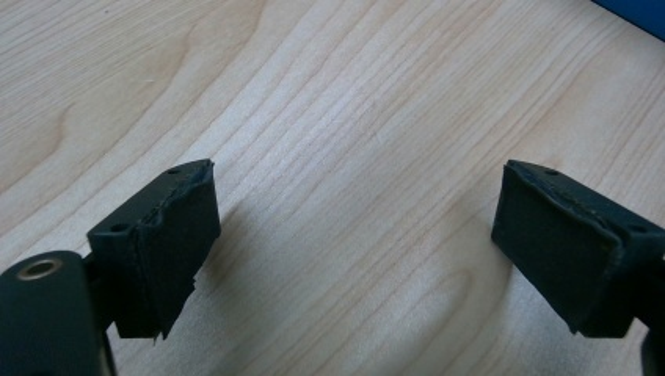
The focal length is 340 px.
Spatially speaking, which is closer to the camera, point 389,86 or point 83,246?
point 83,246

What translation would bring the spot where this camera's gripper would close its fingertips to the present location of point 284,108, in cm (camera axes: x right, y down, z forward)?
(-2.6, -2.9, 0.5)

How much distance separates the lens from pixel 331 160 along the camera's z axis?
0.355ft

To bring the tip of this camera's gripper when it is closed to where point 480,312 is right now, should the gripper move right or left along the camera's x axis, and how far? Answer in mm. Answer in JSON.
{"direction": "right", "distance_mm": 30}

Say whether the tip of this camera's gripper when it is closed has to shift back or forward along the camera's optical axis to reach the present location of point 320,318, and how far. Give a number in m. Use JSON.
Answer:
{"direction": "back", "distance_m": 0.022}

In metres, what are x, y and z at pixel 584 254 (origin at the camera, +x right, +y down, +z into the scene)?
(0.048, 0.013, 0.064)

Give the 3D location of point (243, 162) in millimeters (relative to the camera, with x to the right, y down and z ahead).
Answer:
(-28, -8, 108)

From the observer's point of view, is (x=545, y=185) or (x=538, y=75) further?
(x=538, y=75)

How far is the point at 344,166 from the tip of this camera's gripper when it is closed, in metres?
0.012

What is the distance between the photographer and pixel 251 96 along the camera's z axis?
11.8cm

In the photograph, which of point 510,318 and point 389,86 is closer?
point 510,318

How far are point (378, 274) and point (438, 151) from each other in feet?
0.147

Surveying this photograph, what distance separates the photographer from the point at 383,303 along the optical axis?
0.298 feet

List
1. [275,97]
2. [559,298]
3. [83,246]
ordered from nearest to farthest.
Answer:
[559,298] → [83,246] → [275,97]

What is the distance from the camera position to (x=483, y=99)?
0.119 meters

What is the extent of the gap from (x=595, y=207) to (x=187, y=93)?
0.120 meters

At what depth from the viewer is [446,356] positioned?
0.086 m

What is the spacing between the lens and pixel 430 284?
0.093m

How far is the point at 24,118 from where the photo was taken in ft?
0.373

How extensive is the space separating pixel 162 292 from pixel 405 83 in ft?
0.326

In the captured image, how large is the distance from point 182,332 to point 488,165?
3.98 inches

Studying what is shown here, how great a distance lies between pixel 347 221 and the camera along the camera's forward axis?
0.328 ft

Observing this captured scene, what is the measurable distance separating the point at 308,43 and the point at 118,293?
105mm

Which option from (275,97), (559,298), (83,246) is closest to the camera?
(559,298)

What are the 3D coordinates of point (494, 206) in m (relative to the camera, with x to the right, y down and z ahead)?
(0.049, 0.005, 0.103)

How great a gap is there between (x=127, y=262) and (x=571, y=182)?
9.2 cm

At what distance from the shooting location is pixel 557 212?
0.229 feet
